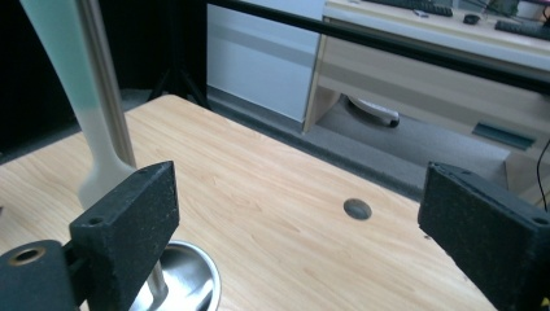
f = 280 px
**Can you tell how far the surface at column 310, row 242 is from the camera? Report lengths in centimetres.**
42.9 cm

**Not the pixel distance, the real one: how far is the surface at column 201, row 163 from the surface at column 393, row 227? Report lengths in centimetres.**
36.3 cm

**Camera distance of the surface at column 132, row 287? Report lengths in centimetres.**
6.9 cm

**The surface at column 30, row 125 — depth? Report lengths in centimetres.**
140.8 cm

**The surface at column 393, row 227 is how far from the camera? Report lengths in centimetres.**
47.1 cm

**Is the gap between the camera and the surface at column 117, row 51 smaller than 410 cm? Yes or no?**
Yes

